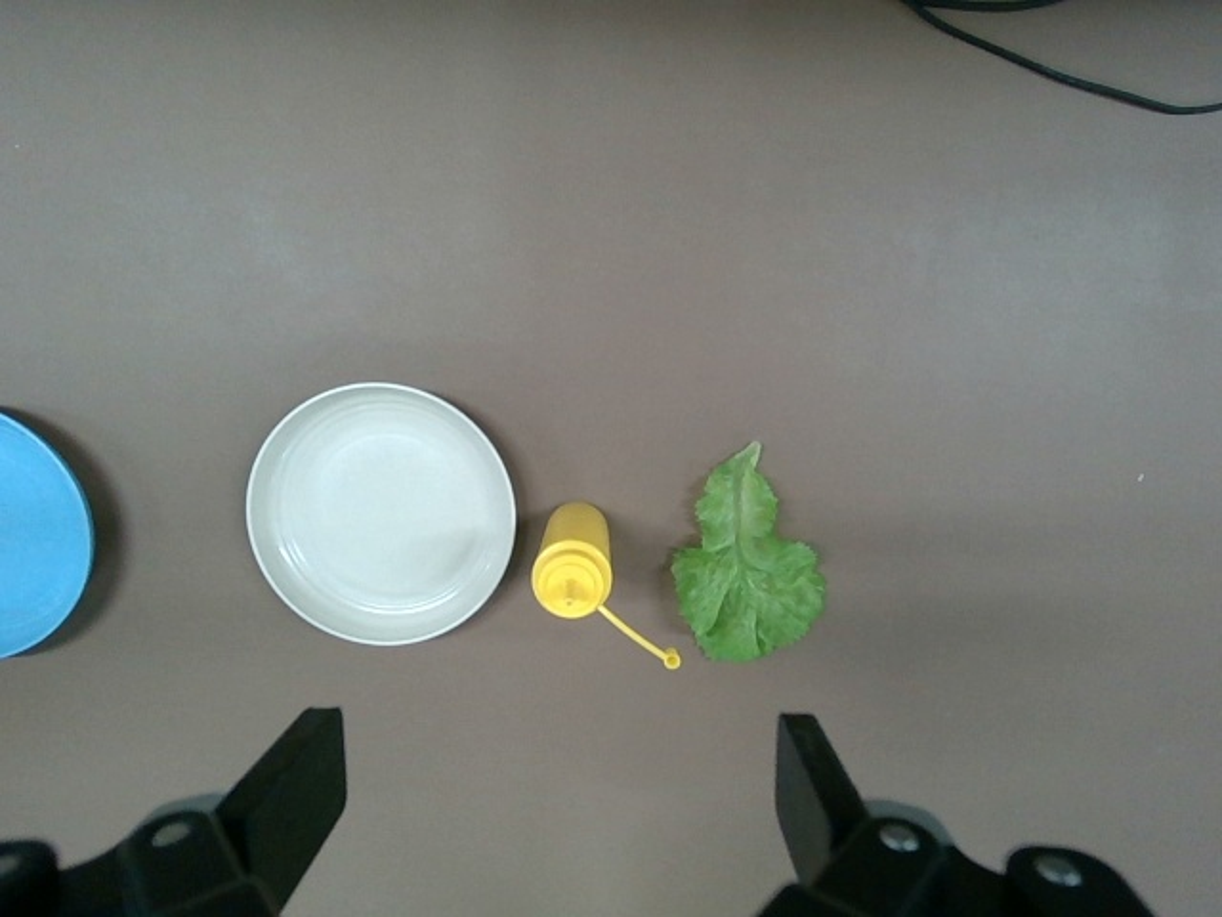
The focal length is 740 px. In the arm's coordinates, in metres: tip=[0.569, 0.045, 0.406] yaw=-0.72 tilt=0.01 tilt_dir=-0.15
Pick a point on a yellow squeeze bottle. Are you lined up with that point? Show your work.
Yellow squeeze bottle: pixel (571, 560)
Spot straight below the gripper: (589, 481)
Gap right in the picture ≈ -0.010 m
Gap up in the picture ≈ -0.027 m
Picture right, in the arm's axes = (cos(yaw), sin(yaw)) = (cos(-0.72), sin(-0.72)) = (0.752, -0.659)
Picture up, in the arm's axes = (-sin(yaw), cos(yaw)) = (0.659, 0.752)
Move = gap right × picture right + gap up × picture up = -0.010 × (0.752, -0.659) + (-0.027) × (0.659, 0.752) = (-0.025, -0.014) m
Target = tip + move = (0.569, 0.045) + (-0.025, -0.014) = (0.544, 0.031) m
Distance to move = √((-0.025)² + (-0.014)²) = 0.029 m
Lined up (within 0.02 m)? 0.029 ≥ 0.02, so no
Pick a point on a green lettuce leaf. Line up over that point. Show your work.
Green lettuce leaf: pixel (747, 574)
Spot straight below the gripper: (589, 481)
Gap right in the picture ≈ 0.121 m
Gap up in the picture ≈ -0.072 m
Picture right, in the arm's axes = (cos(yaw), sin(yaw)) = (cos(-0.72), sin(-0.72)) = (0.752, -0.659)
Picture up, in the arm's axes = (-sin(yaw), cos(yaw)) = (0.659, 0.752)
Move = gap right × picture right + gap up × picture up = 0.121 × (0.752, -0.659) + (-0.072) × (0.659, 0.752) = (0.044, -0.134) m
Target = tip + move = (0.569, 0.045) + (0.044, -0.134) = (0.613, -0.089) m
Distance to move = √(0.044² + (-0.134)²) = 0.141 m
Already lined up (within 0.02 m)? 0.141 ≥ 0.02, so no
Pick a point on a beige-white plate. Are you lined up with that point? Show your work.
Beige-white plate: pixel (382, 514)
Spot straight below the gripper: (589, 481)
Gap right in the picture ≈ -0.159 m
Gap up in the picture ≈ -0.022 m
Picture right, in the arm's axes = (cos(yaw), sin(yaw)) = (cos(-0.72), sin(-0.72)) = (0.752, -0.659)
Picture up, in the arm's axes = (-sin(yaw), cos(yaw)) = (0.659, 0.752)
Move = gap right × picture right + gap up × picture up = -0.159 × (0.752, -0.659) + (-0.022) × (0.659, 0.752) = (-0.134, 0.088) m
Target = tip + move = (0.569, 0.045) + (-0.134, 0.088) = (0.435, 0.133) m
Distance to move = √((-0.134)² + 0.088²) = 0.160 m
Lined up (within 0.02 m)? 0.160 ≥ 0.02, so no
